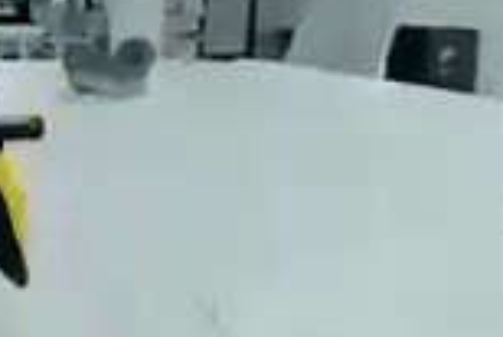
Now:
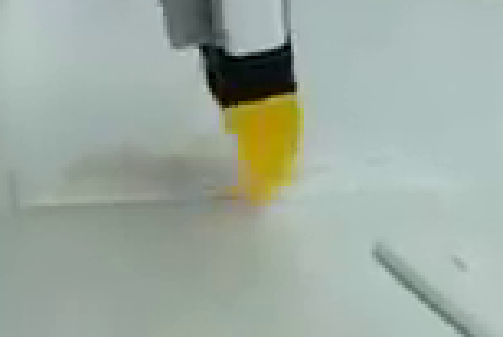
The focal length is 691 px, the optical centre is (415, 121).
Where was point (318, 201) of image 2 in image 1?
[289, 320]
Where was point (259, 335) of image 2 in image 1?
out of view
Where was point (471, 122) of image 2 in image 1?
[437, 224]
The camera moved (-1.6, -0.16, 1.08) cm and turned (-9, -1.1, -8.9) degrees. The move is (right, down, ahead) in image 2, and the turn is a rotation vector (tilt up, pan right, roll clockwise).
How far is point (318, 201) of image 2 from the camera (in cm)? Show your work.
Match in image 1: (289, 320)
Lens distortion: too large to triangulate
Depth ≈ 25.7 cm
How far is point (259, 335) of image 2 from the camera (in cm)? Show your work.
Match in image 1: out of view, so can't triangulate
Depth ≈ 17.7 cm
